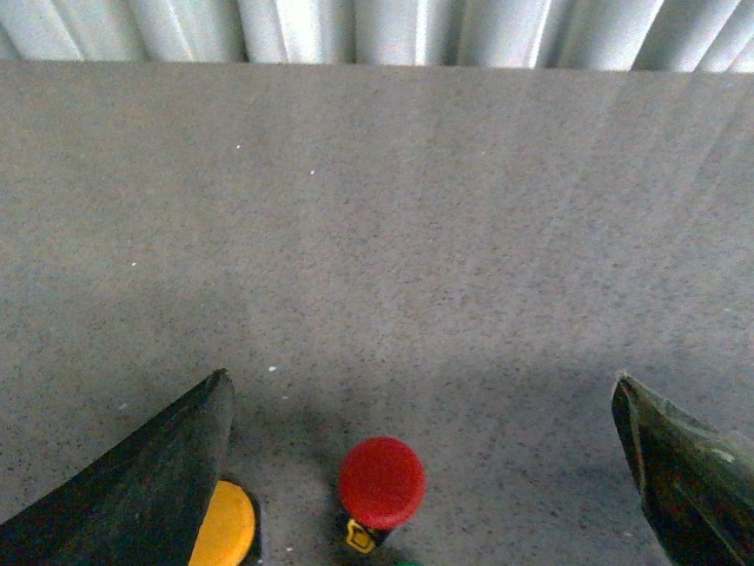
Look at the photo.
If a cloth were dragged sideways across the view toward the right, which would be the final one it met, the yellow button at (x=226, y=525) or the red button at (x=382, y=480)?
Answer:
the red button
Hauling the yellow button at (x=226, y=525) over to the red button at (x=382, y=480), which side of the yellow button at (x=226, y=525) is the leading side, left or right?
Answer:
right
